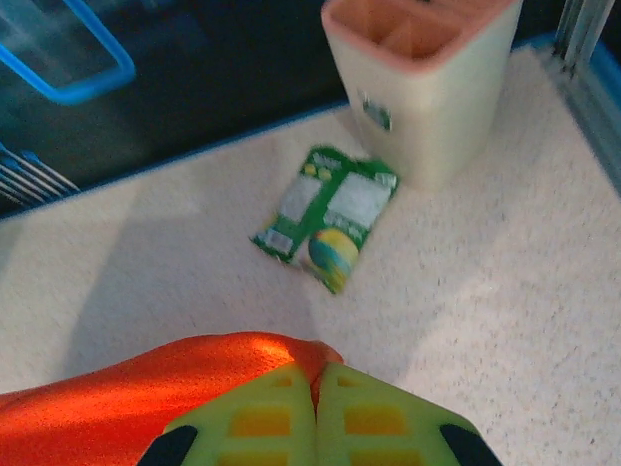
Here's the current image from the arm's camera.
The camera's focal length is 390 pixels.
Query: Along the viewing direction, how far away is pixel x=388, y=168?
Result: 47.3 cm.
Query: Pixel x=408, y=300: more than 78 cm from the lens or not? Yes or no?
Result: No.
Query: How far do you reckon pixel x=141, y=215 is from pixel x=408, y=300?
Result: 40.7 cm.
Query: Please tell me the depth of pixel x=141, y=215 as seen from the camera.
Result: 58.6 cm.
